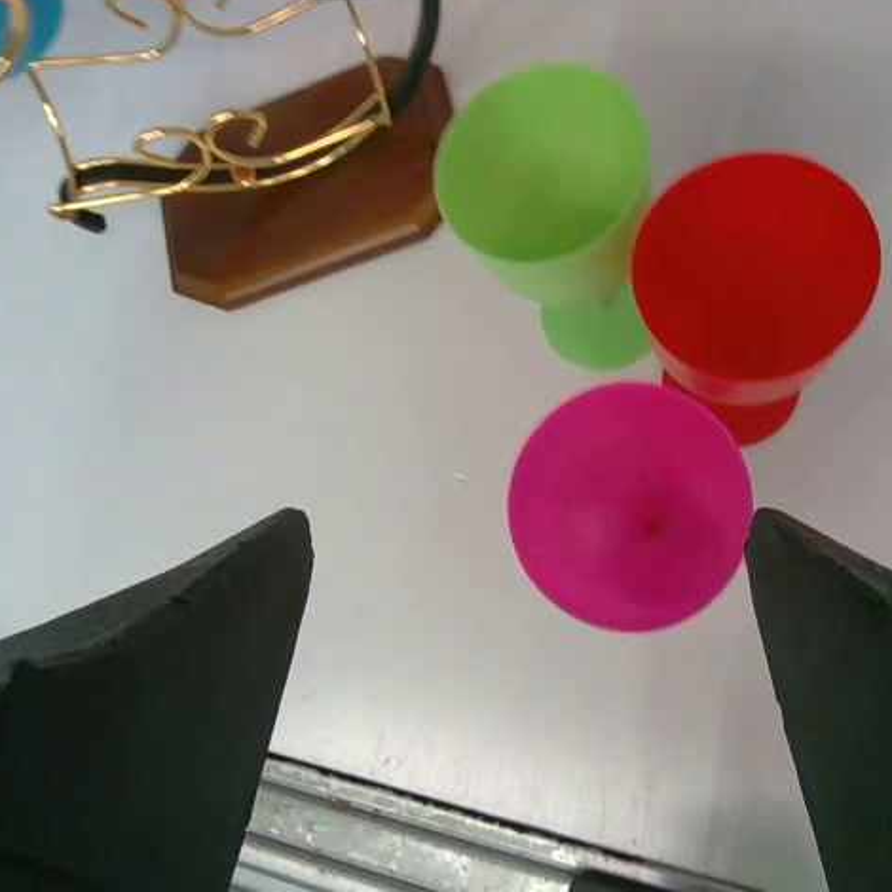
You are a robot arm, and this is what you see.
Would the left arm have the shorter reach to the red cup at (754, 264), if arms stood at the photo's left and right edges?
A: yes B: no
B
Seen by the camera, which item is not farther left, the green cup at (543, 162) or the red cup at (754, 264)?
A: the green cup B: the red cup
B
